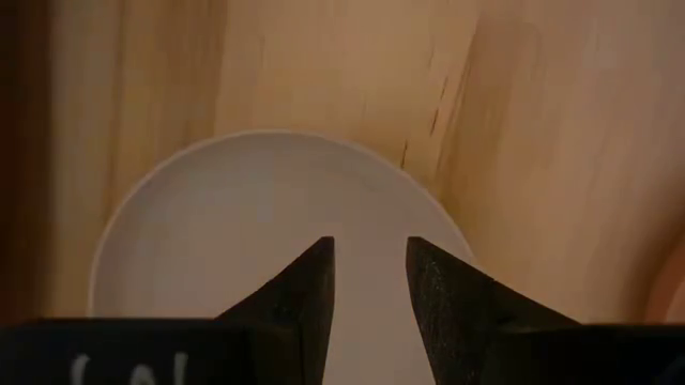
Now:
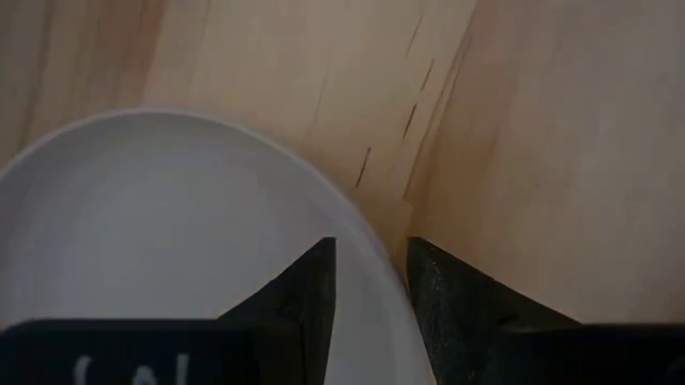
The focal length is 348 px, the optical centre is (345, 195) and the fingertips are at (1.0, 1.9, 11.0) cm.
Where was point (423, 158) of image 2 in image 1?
[447, 147]
